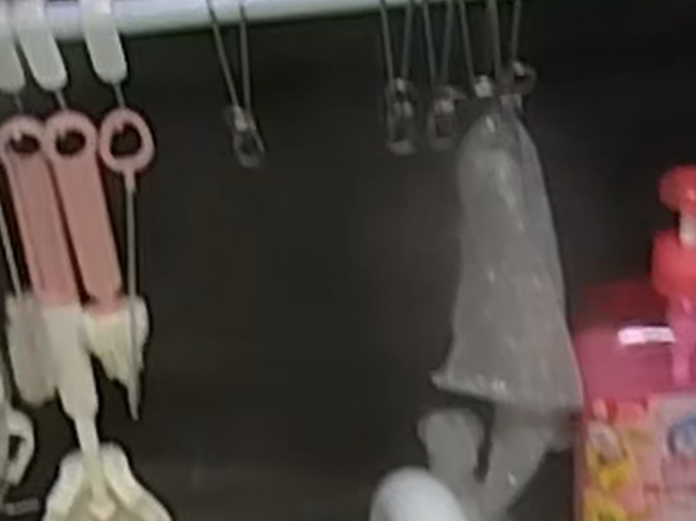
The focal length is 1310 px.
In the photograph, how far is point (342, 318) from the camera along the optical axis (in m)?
0.797

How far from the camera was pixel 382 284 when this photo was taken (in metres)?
0.796

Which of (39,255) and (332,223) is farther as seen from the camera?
(332,223)

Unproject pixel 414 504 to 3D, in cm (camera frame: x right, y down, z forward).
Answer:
(2.5, 9.1, 48.2)

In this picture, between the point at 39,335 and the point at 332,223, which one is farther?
the point at 332,223

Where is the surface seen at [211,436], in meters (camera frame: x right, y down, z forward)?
(-0.081, 0.106, 0.786)

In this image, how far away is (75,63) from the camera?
1.967 ft

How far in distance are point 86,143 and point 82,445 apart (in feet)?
0.569

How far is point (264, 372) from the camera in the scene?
791mm

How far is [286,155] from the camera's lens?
75.7 cm

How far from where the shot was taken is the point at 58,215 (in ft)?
2.078

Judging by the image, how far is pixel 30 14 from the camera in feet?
1.924

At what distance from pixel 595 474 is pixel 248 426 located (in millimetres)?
223

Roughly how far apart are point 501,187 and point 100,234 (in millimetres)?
195

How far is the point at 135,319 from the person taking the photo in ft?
2.140

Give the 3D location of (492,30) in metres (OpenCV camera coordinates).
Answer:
(0.067, -0.106, 0.599)

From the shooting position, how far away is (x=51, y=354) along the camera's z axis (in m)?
0.663

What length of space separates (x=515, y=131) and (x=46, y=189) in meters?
0.225

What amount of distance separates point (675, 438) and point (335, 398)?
22.6 centimetres

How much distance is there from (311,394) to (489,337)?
17.5cm
